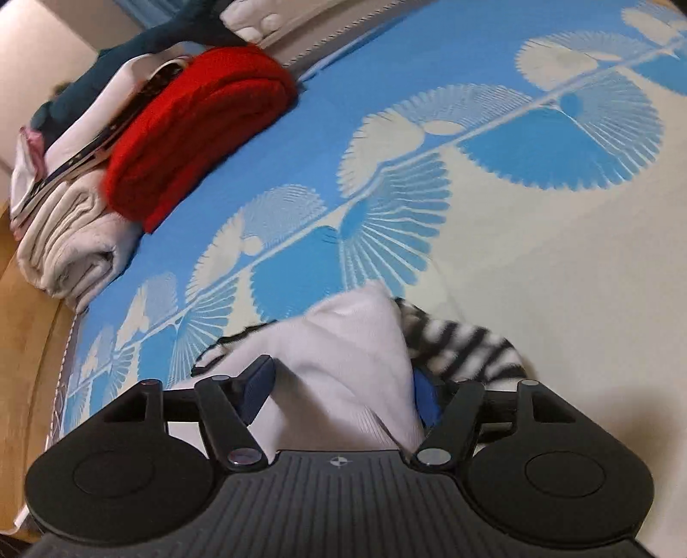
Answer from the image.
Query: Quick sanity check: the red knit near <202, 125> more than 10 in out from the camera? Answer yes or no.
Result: Yes.
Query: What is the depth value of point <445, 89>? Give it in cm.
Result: I'd say 38 cm.
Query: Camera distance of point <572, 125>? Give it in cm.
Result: 24 cm.
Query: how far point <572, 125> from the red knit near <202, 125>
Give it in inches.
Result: Just about 28 in.
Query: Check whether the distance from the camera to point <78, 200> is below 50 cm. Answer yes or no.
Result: No.
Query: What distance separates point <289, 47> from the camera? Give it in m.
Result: Point <289, 47> sits about 0.92 m away.
